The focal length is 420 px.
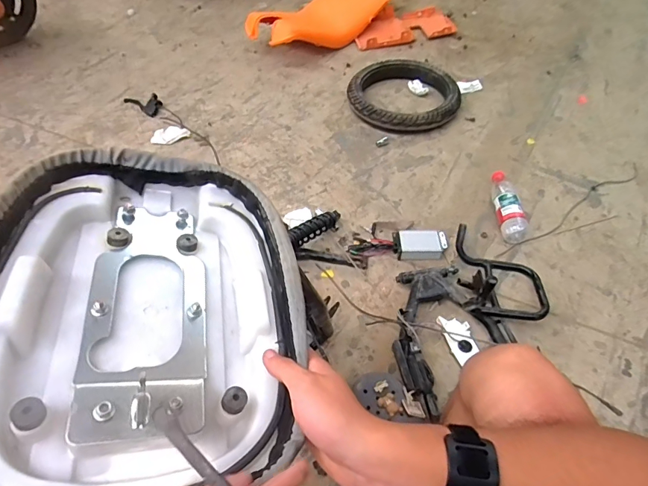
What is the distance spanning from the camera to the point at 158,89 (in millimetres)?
1411

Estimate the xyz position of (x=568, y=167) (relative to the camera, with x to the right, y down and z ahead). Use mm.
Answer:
(658, -203, 1119)

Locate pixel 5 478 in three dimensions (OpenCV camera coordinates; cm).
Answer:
(-20.3, 15.0, 26.4)

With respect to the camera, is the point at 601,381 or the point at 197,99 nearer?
the point at 601,381

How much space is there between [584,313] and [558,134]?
539 mm

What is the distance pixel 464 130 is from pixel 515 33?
1.542ft

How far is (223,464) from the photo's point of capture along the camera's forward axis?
0.319 metres

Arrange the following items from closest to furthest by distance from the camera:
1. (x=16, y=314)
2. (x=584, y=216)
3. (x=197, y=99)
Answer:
(x=16, y=314)
(x=584, y=216)
(x=197, y=99)

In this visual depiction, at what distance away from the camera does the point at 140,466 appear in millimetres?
315

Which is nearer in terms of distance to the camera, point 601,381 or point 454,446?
point 454,446

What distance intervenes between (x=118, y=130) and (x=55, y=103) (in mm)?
274

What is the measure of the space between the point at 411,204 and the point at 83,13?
1644mm

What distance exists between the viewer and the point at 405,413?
736mm

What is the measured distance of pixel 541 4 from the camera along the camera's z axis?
146.9cm

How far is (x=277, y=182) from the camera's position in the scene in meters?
1.165

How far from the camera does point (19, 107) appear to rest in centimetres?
136.7

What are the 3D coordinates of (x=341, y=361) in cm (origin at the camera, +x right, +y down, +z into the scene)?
(3.7, 24.8, 86.6)

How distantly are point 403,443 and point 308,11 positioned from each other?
1530 mm

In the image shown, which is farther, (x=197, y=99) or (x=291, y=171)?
(x=197, y=99)

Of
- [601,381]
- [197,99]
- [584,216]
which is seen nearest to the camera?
[601,381]

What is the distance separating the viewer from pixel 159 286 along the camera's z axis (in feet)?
1.335

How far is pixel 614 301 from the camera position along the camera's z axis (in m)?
0.913

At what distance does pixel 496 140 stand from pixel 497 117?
0.292ft
